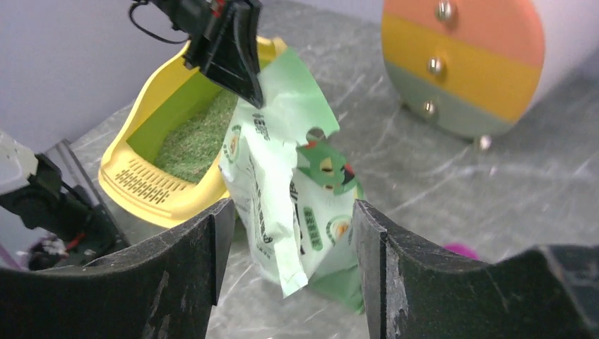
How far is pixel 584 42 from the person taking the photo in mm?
340

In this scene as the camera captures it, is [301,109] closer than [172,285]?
No

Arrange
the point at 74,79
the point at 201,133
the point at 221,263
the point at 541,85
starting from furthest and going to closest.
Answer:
the point at 74,79 > the point at 201,133 > the point at 541,85 > the point at 221,263

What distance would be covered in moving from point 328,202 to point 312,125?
8.8 cm

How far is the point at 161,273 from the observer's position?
7.7 cm

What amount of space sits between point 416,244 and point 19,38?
831 millimetres

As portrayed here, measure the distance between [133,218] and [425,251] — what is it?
0.577m

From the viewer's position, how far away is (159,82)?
21.70 inches

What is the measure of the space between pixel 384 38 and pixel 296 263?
374mm

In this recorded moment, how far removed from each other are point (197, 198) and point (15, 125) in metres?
0.566

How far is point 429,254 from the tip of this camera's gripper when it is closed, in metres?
0.079

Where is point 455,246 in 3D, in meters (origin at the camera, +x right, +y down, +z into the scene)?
(0.173, 0.091, 0.350)

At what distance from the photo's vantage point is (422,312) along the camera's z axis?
0.208 feet

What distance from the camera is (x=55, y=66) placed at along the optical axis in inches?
25.89

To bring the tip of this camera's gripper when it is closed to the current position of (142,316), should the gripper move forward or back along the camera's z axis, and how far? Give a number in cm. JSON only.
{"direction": "back", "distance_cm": 8.2}

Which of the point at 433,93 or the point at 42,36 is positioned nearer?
the point at 433,93

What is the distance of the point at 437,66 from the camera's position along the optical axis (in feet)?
1.288

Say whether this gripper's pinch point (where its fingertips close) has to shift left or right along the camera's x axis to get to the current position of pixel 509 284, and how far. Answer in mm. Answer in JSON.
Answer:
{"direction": "right", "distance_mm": 34}

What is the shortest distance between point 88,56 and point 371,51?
2.091 feet

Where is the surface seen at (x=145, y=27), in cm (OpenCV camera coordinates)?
(-39.0, -34.3, 74.0)

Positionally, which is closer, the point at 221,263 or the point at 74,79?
the point at 221,263

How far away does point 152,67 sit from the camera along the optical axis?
79.7 centimetres

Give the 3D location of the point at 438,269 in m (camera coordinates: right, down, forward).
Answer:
(0.027, 0.021, 0.063)

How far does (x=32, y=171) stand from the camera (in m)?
0.444

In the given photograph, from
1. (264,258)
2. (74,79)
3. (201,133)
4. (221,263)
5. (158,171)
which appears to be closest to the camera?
(221,263)

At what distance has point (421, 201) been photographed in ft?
1.445

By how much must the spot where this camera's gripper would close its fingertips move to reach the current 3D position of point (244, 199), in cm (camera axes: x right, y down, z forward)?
(-7.0, 2.1, 23.8)
